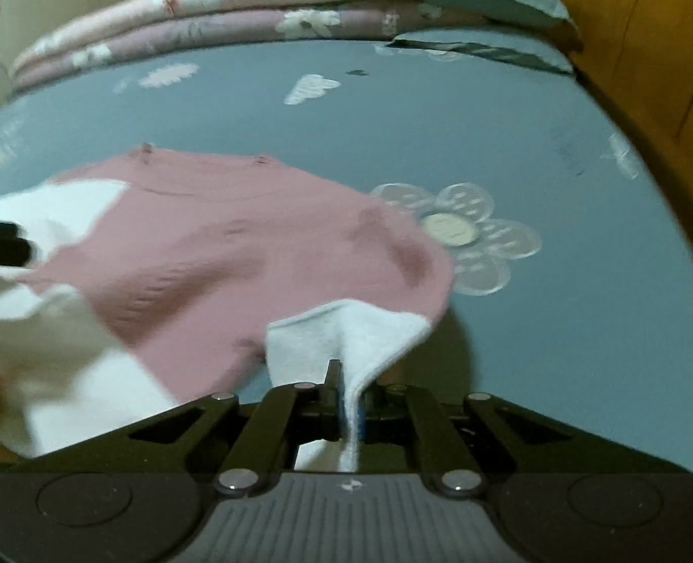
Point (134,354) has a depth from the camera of 24.8 cm.
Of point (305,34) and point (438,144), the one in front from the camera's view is point (438,144).
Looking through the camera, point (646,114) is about 41.6 cm away.
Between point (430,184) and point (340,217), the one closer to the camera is point (340,217).
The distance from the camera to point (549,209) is 35.2 cm.
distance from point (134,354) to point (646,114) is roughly 72.7 cm
